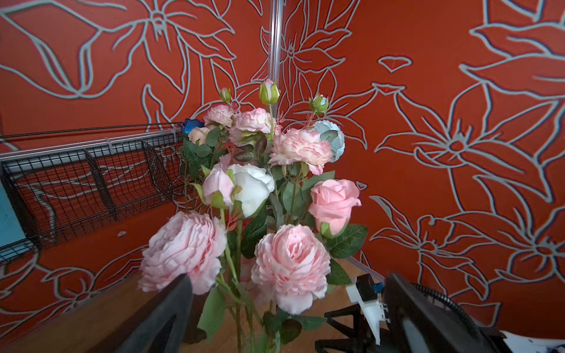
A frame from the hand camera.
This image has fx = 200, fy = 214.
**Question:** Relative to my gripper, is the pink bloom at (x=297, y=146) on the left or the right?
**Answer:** Right, that's it.

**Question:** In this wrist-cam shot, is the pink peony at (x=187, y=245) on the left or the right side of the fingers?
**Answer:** From what I can see, left.

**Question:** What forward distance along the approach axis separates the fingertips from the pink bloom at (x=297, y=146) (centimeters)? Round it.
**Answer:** About 14 cm, forward only.

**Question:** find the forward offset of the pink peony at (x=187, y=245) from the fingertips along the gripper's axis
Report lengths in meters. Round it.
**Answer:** Looks like 0.07 m.

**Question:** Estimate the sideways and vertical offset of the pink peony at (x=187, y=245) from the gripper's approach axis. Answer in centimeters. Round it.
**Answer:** Move 9 cm to the left and 4 cm down.

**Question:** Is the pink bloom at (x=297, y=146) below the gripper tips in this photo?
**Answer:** No.

